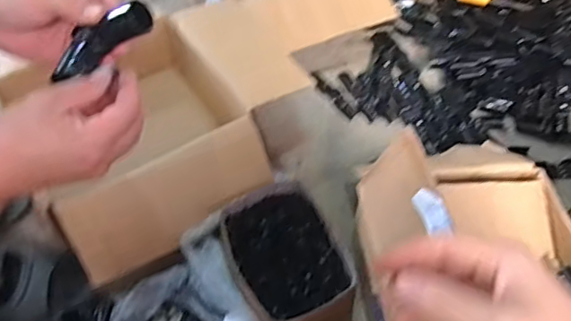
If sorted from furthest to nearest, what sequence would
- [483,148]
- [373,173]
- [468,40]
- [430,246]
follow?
1. [468,40]
2. [483,148]
3. [373,173]
4. [430,246]

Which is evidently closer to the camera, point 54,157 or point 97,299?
point 54,157

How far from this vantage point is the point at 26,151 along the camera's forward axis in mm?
428

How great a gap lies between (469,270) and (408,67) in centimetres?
80.3

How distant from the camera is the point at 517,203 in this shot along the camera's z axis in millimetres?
825

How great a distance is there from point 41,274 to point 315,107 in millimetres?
531

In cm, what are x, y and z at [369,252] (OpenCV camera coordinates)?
(11.3, 12.2, 76.4)

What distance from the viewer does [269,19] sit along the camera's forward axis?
3.308 ft

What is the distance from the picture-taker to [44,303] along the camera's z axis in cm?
78.4

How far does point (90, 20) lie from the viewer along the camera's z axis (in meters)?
0.516

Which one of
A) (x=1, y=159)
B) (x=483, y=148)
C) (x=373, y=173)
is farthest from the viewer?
(x=483, y=148)

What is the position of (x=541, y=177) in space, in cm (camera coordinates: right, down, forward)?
(37.9, 2.5, 83.0)

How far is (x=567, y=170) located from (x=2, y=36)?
3.019 feet

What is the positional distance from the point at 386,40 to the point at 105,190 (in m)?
0.666

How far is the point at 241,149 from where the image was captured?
828 mm

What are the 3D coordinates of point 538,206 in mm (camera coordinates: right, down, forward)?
(370, 66, 824)

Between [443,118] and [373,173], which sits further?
[443,118]

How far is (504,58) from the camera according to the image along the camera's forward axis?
1068 mm

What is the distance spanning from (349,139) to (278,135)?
0.130 metres

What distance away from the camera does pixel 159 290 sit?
0.803 meters

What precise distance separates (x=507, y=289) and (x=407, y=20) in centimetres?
95.6

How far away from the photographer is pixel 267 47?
952 millimetres
